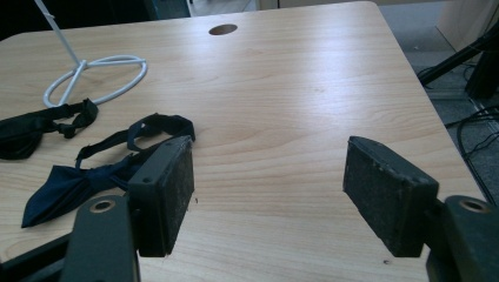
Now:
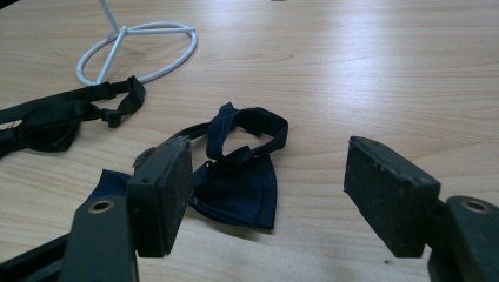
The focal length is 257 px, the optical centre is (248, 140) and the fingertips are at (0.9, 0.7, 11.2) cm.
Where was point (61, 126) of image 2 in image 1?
[24, 138]
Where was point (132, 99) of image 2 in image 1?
[85, 115]
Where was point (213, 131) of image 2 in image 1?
[129, 135]
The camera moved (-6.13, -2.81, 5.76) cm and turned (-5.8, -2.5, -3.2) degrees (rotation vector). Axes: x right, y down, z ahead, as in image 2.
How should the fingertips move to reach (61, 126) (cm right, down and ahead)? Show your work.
Match in image 1: (24, 138)
Lens distortion: small
With the camera's turn undone = (24, 138) rotated by (5.8, 2.5, 3.2) degrees = (42, 101)
Shift in y = 101 − 126 = -25 px
Pixels from centre = 101 − 140 = -39 px
Depth = (focal length × move down − pixels from centre × move ahead) / shift = (257 × (-2.81) − (-39) × 5.76) / (-25) = (-722.17 − (-224.64)) / (-25) = -497.53 / (-25) = 19.9 cm
Right of the camera ≈ -14.7 cm
Down from the camera ≈ -1.1 cm
From the fingertips = (right, down, depth) − fingertips = (-14.7, -1.1, 19.9) − (0.9, 0.7, 11.2) = (-15.6, -1.8, 8.7) cm
Would the fingertips close on that exact spot? no
